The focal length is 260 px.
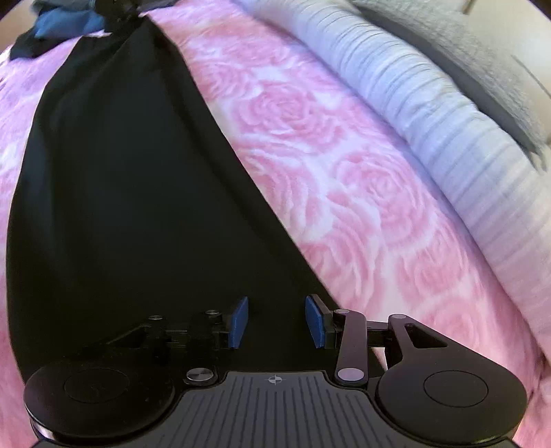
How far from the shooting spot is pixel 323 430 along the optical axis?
3.7cm

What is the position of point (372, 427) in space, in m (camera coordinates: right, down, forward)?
(0.018, 0.036, 0.036)

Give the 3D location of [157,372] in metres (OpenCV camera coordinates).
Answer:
(-0.030, 0.033, 0.052)

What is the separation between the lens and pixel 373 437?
3.4 cm

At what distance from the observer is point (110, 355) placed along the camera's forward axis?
0.181 feet

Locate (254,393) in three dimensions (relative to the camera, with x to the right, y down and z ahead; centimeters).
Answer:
(-0.5, 3.4, 4.9)

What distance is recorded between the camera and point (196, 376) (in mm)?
53

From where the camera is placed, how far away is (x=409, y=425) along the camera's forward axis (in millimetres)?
35

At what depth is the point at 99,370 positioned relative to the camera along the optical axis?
4.7 cm

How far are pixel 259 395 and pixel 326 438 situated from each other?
1.8 centimetres

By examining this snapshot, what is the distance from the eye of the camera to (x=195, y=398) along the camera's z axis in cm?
4.5

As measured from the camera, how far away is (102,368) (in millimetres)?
48

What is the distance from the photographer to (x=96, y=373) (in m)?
0.046
